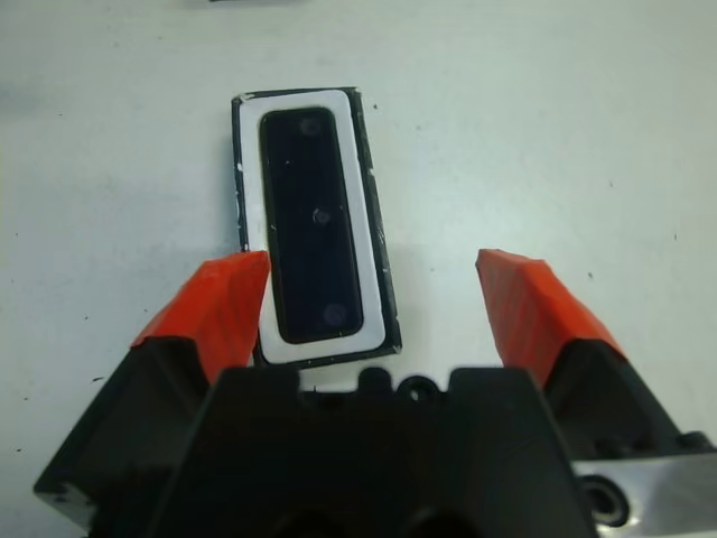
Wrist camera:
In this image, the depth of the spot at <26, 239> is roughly 5 in.
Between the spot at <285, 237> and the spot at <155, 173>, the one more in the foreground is the spot at <285, 237>.
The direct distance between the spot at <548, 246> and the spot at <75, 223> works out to 8 in.
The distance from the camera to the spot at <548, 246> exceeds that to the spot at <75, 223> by 1 in.
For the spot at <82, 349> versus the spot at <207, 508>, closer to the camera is the spot at <207, 508>.
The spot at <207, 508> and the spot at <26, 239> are 6 in apart.
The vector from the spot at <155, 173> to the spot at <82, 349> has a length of 3 in.
